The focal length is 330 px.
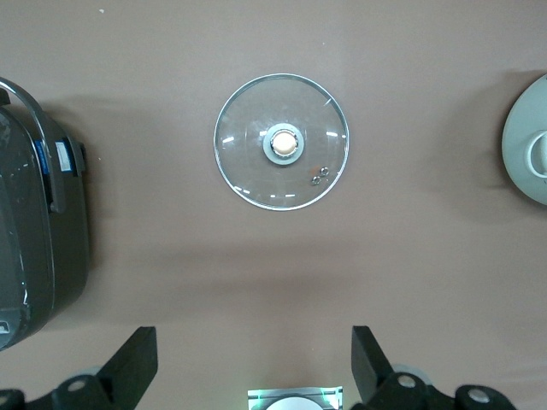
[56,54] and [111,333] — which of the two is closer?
[56,54]

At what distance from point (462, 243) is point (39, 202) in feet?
2.336

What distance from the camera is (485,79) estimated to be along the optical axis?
1.925ft

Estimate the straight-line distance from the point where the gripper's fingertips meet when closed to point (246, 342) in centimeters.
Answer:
53.5

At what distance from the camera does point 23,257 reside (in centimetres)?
42.9

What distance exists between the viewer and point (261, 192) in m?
0.608

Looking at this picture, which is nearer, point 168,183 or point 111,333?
point 168,183

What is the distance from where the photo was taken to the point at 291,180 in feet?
1.989

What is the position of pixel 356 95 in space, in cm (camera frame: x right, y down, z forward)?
(14.3, -20.1, 58.5)

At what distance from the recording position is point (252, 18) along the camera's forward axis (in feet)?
1.834

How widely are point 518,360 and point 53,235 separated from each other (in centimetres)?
89.1

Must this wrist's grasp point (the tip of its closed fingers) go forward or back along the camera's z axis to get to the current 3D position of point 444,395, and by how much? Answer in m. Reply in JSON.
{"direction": "back", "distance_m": 0.058}

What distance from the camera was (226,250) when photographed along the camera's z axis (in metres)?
0.624

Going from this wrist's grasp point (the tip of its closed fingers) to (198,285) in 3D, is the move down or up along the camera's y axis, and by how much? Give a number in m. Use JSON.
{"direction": "down", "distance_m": 0.085}

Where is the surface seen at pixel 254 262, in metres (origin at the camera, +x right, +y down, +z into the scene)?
(-0.042, 0.102, 0.630)

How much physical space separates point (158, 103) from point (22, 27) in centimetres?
24.9

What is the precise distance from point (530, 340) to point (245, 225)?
628 millimetres

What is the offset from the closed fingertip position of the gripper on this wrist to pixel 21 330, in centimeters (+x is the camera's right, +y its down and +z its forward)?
(-34.0, 10.6, 28.8)

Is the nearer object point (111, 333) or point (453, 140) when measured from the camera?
point (453, 140)

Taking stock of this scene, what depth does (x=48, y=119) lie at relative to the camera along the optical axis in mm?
491

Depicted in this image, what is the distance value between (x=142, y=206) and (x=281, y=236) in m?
0.262

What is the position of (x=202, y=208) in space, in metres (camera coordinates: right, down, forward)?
(-0.136, 0.000, 0.610)

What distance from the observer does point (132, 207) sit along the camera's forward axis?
1.986 feet

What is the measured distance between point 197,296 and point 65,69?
1.524 ft

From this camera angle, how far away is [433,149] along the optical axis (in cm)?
60.5
